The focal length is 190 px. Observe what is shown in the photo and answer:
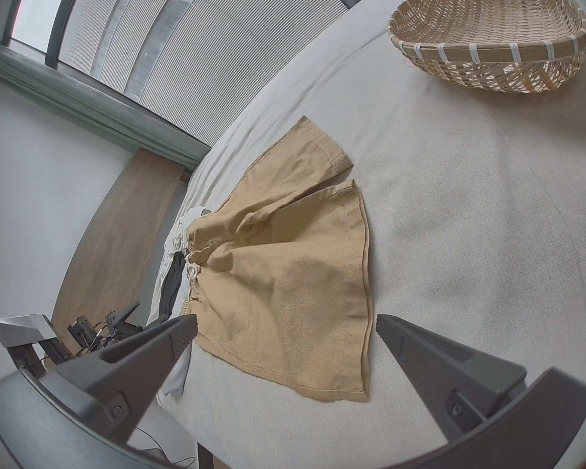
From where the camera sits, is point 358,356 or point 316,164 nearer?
point 358,356

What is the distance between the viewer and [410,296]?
0.138 m

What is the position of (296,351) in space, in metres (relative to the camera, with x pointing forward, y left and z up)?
(0.182, -0.004, -0.121)

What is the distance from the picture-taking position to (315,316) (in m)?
0.178

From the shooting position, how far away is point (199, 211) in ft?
2.055

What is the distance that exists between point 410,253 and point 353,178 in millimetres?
116

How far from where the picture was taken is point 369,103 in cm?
24.5

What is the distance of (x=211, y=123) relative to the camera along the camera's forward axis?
1132mm

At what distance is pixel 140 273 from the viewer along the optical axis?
84.2cm

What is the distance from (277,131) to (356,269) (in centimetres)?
41.7

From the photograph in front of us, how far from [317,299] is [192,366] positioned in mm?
375

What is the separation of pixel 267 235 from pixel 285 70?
89.1 cm

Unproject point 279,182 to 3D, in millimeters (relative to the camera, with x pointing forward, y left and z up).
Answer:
(344, 24, 95)

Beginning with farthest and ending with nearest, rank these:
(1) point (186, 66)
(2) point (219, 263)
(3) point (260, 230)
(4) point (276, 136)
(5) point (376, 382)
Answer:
(1) point (186, 66)
(4) point (276, 136)
(2) point (219, 263)
(3) point (260, 230)
(5) point (376, 382)

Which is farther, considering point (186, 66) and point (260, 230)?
point (186, 66)

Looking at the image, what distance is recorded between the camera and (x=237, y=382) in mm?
243

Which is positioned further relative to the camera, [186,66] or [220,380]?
[186,66]

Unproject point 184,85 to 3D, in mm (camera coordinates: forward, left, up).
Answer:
(905, 692, 936)

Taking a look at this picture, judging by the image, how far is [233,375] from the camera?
25.5cm

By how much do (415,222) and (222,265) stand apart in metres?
0.319

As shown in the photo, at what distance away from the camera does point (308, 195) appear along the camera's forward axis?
0.795 ft

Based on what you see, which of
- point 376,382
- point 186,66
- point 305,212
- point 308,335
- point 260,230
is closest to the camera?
point 376,382

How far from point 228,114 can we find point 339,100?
3.549 ft
